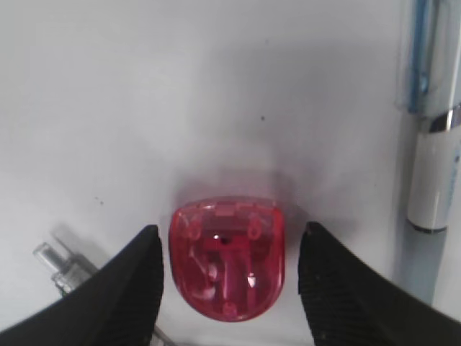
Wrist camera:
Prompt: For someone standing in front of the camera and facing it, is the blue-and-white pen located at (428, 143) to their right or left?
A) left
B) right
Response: A

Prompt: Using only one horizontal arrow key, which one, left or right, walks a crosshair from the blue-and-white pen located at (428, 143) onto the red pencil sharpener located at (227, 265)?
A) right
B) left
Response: B

